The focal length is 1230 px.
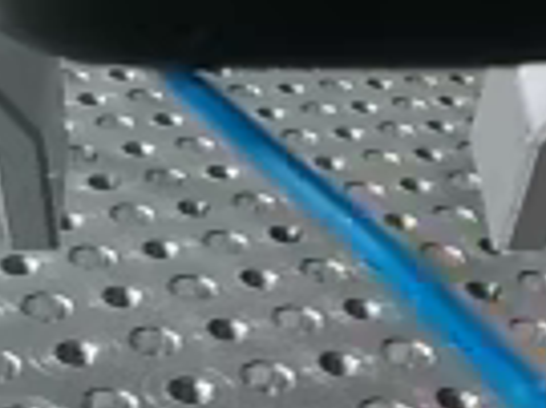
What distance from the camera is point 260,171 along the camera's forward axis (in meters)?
0.270

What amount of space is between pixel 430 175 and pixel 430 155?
1.4 cm

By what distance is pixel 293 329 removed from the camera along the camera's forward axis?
0.220m

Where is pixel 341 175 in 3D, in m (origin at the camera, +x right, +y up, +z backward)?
(0.015, 0.006, -0.277)

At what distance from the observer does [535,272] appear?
252mm

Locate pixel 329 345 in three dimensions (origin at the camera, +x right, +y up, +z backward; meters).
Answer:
(0.010, -0.024, -0.214)

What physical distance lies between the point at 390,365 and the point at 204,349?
0.032 metres

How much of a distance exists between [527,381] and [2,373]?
0.089 metres

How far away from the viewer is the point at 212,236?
244 millimetres

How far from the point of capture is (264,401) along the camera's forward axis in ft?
0.643

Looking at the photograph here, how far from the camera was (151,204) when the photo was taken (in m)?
0.250

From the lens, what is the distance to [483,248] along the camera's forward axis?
0.862 feet

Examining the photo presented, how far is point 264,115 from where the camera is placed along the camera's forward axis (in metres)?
0.304

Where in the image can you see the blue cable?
(511,377)
